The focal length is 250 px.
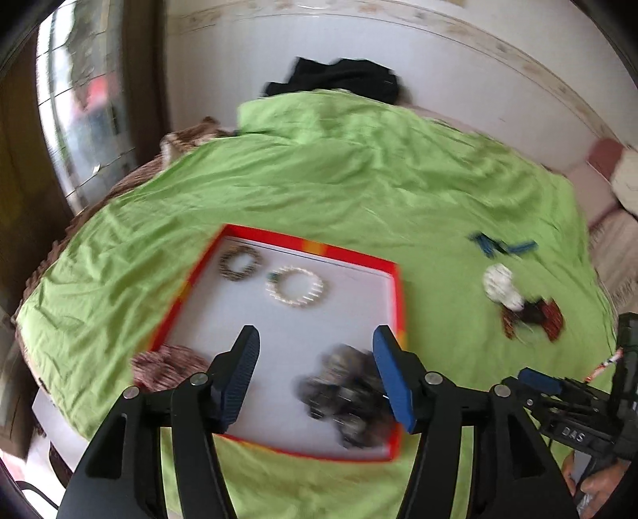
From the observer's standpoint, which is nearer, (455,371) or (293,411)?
(293,411)

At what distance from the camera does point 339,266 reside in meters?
0.350

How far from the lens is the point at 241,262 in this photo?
32.8 centimetres

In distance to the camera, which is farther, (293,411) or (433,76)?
(433,76)

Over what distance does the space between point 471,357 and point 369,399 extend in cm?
19.0

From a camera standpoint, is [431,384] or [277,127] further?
[277,127]

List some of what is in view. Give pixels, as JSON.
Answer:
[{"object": "pearl bracelet", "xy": [296, 286]}, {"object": "dark striped bracelet", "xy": [240, 264]}]

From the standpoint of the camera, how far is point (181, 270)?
0.999 feet

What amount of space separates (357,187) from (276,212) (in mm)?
207

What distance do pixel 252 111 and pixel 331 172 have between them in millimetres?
315

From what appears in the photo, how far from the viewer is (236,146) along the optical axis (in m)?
0.517

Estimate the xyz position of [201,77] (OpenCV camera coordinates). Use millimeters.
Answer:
(-489, -804, 719)

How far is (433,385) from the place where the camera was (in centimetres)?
6.9

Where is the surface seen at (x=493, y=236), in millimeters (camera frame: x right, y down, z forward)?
(421, -74, 475)

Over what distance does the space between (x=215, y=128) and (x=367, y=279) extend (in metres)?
0.659

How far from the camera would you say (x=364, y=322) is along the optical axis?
0.293 metres

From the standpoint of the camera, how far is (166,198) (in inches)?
16.32

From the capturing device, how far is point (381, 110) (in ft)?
1.740
